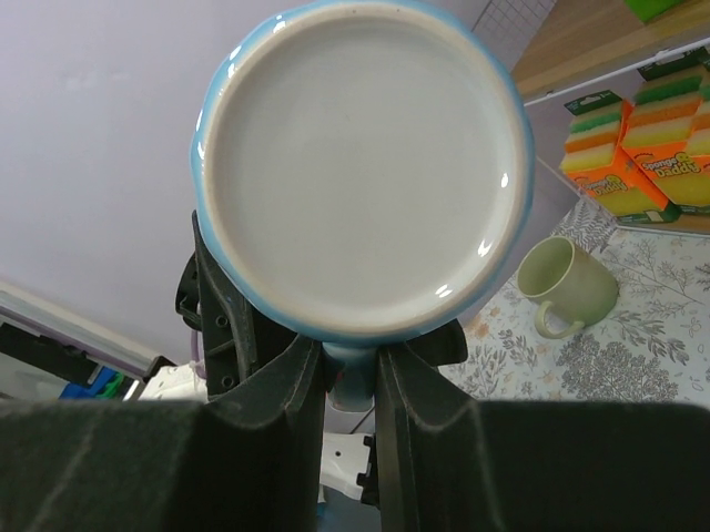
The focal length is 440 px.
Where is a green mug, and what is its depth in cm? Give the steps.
Pixel: (575, 272)
Endpoints: (544, 241), (586, 325)
Size in pixels = √((586 − 544)² + (325 − 241)²) = 94 px
True size ≈ 11.5 cm
Depth = focal length × true size / size in pixels = 440 × 11.5 / 94 = 53.8 cm
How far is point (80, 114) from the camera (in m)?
0.63
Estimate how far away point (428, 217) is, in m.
0.09
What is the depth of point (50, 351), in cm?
78.6
